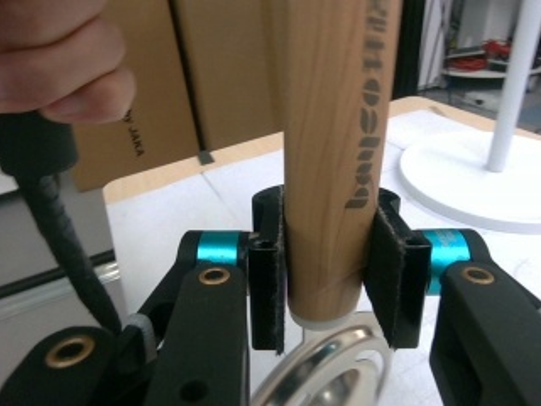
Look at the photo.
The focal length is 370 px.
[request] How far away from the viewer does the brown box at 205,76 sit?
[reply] 1.684 m
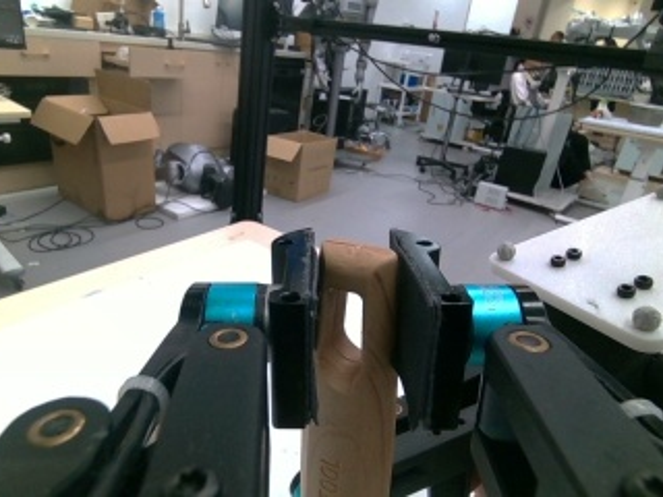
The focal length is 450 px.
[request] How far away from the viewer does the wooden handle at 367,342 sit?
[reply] 0.096 m
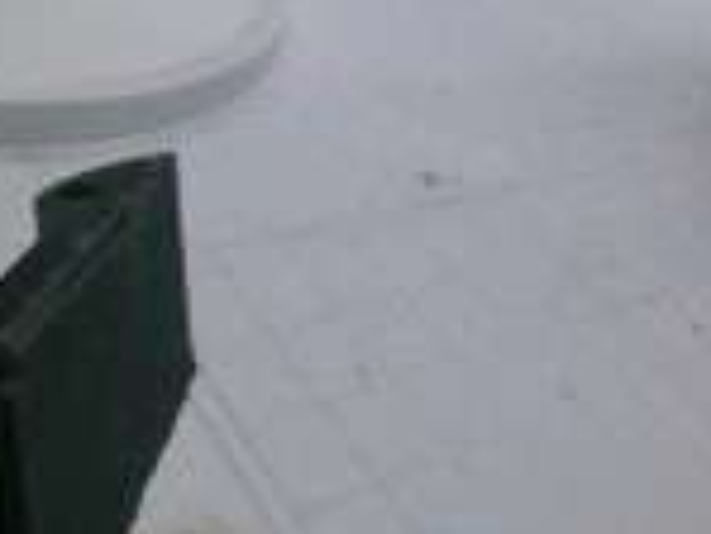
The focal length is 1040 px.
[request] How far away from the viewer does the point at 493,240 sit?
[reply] 0.298 m
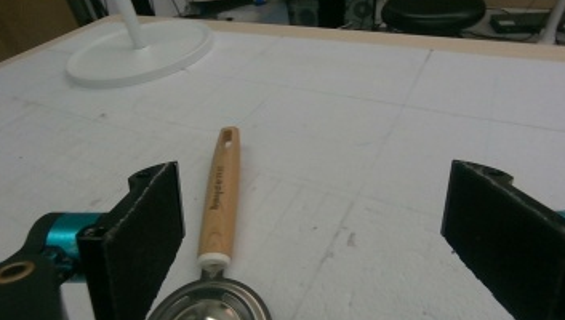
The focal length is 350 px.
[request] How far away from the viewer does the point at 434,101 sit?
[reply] 0.329 m
